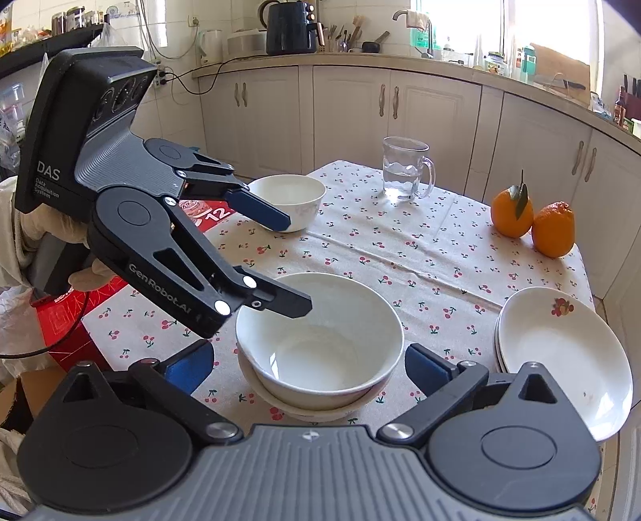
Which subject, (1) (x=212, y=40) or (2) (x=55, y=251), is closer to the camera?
(2) (x=55, y=251)

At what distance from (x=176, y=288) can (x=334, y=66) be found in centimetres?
135.2

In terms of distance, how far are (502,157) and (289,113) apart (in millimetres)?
1019

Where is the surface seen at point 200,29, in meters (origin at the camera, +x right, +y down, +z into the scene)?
(-0.682, -1.530, 1.296)

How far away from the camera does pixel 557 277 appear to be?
341mm

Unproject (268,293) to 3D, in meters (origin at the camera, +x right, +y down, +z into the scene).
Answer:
(-0.023, 0.010, 0.160)

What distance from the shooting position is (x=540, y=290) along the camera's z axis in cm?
25.4

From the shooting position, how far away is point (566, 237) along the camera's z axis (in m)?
0.336

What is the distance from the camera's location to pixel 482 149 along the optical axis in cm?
95.7

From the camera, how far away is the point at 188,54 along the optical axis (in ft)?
4.396

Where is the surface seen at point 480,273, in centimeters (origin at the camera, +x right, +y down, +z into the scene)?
(22.2, -0.3, 34.6)

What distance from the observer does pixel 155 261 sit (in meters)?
0.108

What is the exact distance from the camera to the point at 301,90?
4.062 ft

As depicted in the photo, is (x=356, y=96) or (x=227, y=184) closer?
(x=227, y=184)

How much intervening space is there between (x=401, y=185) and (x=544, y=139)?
33.45 inches

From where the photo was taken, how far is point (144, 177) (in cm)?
14.3

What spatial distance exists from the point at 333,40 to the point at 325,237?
4.999 ft

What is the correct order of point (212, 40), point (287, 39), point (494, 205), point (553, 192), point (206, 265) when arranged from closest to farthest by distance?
point (206, 265), point (494, 205), point (553, 192), point (287, 39), point (212, 40)

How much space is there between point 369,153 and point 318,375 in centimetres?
126.1

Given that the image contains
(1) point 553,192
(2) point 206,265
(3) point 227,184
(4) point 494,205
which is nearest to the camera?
(2) point 206,265

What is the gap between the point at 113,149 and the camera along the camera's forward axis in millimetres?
136

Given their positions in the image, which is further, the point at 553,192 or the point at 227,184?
the point at 553,192

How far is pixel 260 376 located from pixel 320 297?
73 mm
